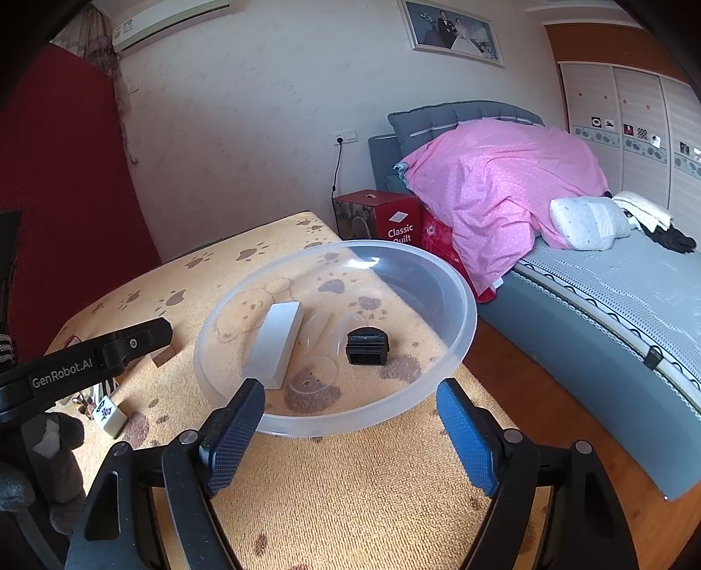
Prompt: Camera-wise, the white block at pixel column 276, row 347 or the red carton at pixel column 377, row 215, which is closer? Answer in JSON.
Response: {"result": "white block"}

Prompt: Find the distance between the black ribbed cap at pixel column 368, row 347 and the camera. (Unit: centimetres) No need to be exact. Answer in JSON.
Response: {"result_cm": 19}

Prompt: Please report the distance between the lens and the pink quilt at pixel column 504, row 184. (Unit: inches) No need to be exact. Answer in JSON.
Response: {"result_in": 33}

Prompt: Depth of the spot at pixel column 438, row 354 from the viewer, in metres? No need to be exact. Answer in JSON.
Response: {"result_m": 0.19}

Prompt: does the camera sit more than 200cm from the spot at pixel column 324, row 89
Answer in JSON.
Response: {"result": false}

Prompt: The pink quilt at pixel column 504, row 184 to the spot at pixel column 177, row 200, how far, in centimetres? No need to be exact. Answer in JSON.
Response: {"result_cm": 177}

